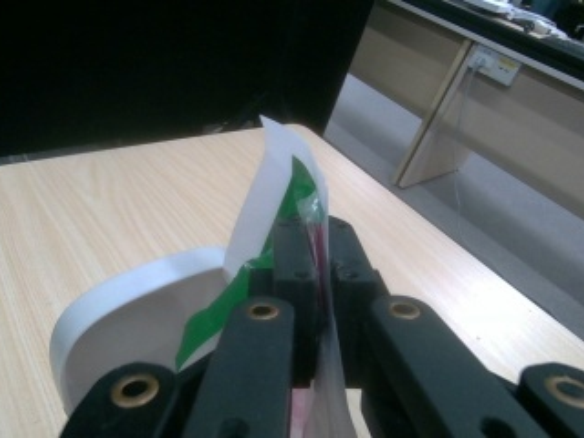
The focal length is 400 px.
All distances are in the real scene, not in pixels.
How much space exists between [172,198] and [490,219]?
1842 millimetres

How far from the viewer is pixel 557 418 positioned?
53mm

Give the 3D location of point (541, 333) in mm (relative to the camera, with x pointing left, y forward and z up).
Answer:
(-263, 431, -121)

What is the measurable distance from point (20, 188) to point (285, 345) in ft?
1.370

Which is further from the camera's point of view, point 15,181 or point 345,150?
point 345,150

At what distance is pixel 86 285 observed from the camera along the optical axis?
12.57 inches

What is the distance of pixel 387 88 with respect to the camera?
1.779 m

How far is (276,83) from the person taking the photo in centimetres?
128.0

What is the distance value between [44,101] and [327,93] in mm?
889

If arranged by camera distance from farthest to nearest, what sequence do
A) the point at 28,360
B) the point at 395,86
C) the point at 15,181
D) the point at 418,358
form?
the point at 395,86 → the point at 15,181 → the point at 28,360 → the point at 418,358

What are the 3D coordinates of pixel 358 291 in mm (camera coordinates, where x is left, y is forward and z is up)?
(-13, 79, -14)

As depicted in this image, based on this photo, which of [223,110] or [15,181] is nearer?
[15,181]

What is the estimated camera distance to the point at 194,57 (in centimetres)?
101.2

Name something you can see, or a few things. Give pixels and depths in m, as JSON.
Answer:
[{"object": "round white plastic container", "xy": [125, 314], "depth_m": 0.118}]

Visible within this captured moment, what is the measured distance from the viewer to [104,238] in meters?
0.362

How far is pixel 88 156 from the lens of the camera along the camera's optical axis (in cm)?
44.4

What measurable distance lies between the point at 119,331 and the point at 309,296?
0.075 metres

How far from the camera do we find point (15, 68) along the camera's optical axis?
736 mm
